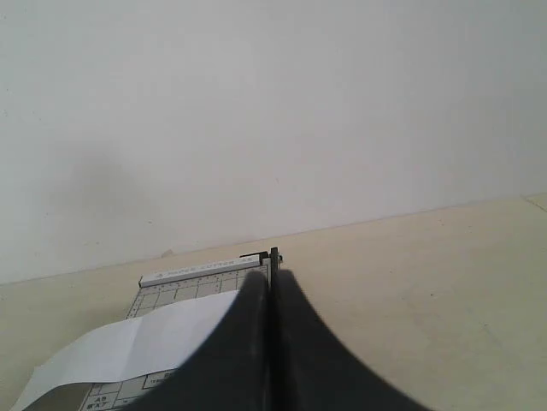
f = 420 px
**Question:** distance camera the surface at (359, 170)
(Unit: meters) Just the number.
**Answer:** 0.673

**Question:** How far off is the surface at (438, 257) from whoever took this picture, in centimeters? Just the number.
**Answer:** 56.4

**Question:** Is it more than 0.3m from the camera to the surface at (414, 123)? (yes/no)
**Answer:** Yes

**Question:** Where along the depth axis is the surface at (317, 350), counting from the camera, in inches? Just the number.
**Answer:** 3.1

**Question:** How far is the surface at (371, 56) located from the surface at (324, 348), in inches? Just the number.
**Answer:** 23.1

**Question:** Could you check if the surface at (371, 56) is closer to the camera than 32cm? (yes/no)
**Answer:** No

